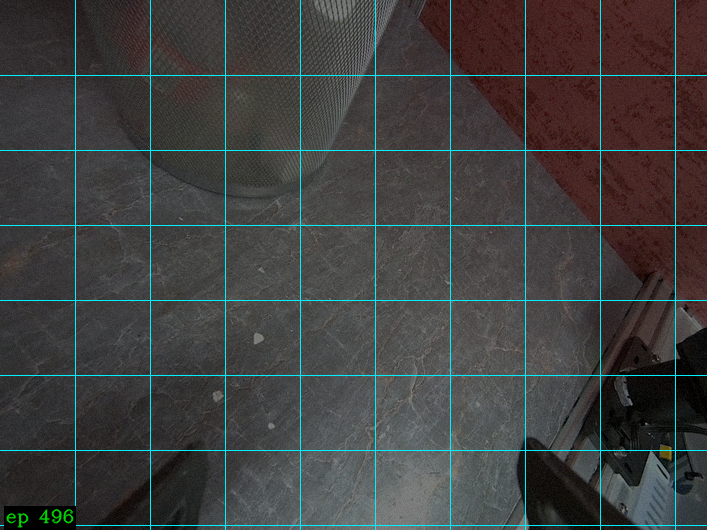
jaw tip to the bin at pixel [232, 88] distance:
23.4 cm
